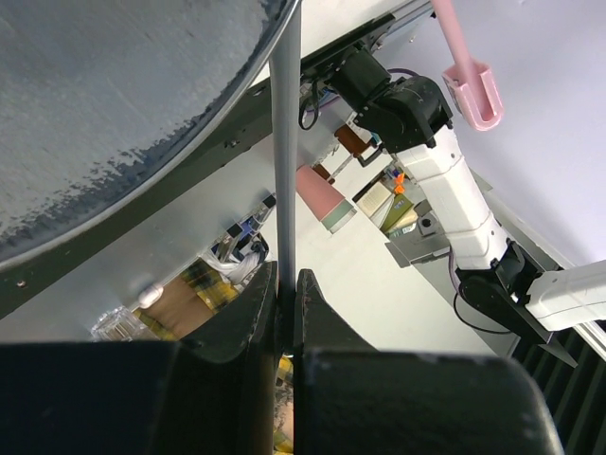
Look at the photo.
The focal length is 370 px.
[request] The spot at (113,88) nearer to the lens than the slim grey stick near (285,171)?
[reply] Yes.
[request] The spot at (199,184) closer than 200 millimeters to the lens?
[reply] No.
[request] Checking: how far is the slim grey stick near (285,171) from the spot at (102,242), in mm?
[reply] 348 millimeters.
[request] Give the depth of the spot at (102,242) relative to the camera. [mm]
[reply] 374 millimeters.
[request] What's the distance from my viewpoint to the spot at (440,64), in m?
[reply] 0.712 meters.
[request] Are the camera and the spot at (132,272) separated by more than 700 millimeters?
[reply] No.
